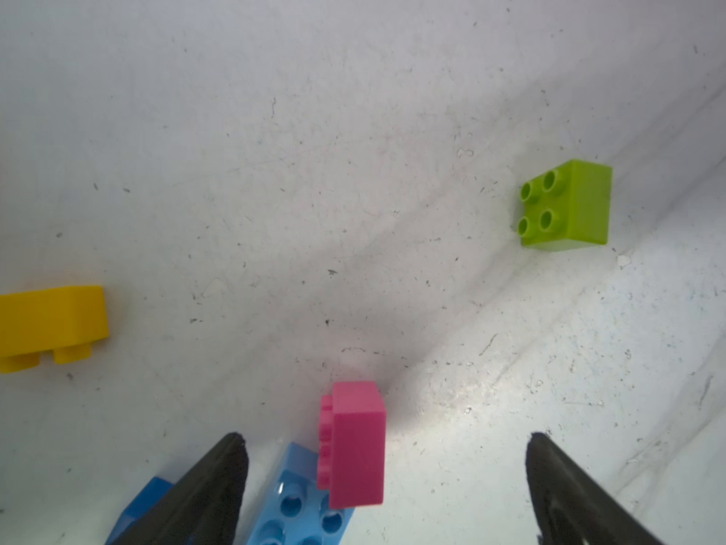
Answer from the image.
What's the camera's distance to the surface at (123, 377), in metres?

It's 0.12 metres away.

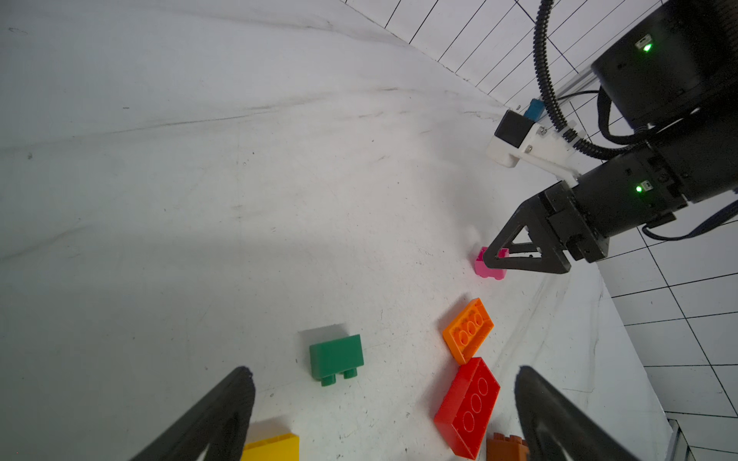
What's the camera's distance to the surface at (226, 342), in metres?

It's 0.15 metres away.

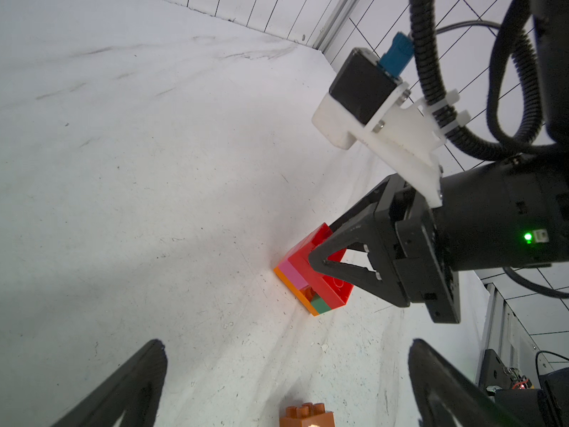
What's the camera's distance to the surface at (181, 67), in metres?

It's 0.32 metres away.

